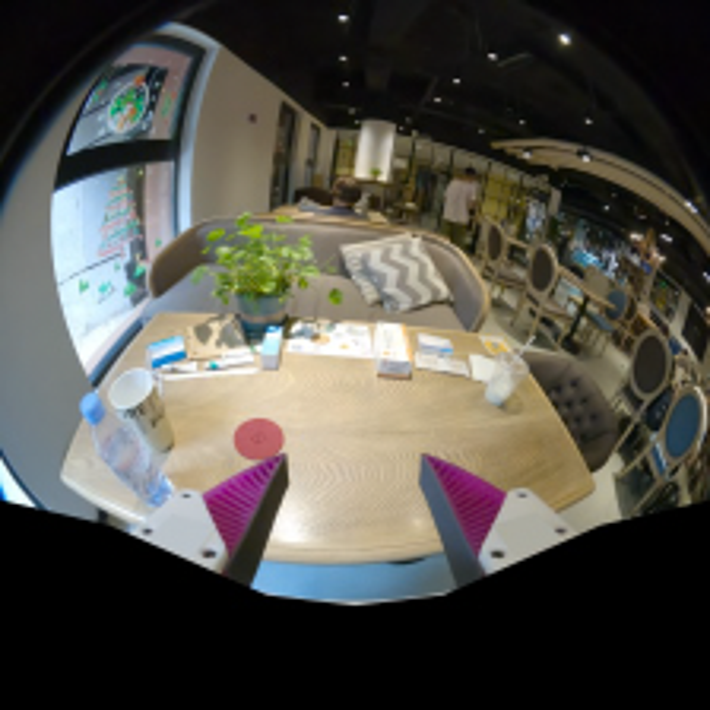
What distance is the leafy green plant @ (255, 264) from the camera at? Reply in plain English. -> 0.56 meters from the camera.
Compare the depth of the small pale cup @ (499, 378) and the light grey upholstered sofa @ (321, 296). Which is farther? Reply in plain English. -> Farther: the light grey upholstered sofa
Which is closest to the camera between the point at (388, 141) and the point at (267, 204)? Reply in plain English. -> It looks like the point at (267, 204) is nearer.
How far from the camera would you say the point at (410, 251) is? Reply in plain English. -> It's about 1.42 meters away.
